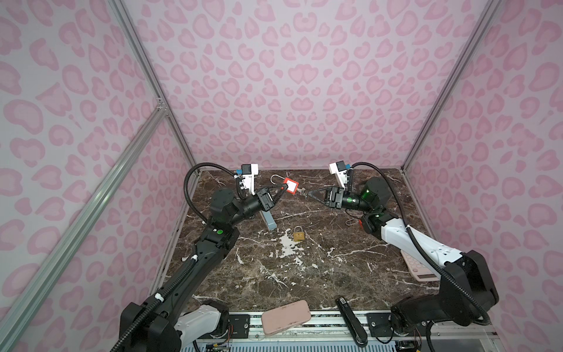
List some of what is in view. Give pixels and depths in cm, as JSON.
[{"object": "brass padlock", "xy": [298, 236], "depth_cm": 95.2}, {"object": "pink smartphone", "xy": [280, 319], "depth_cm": 74.9}, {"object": "diagonal aluminium frame bar", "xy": [67, 238], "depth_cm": 53.5}, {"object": "black handheld device", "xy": [357, 329], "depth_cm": 70.2}]
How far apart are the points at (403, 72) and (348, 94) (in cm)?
22.0
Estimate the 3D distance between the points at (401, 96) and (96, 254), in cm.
125.3
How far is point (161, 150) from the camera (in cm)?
96.4
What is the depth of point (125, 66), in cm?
75.1
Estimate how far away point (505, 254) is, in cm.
71.2
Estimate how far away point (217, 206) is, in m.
0.530
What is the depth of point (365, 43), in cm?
80.9
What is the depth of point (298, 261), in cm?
89.8
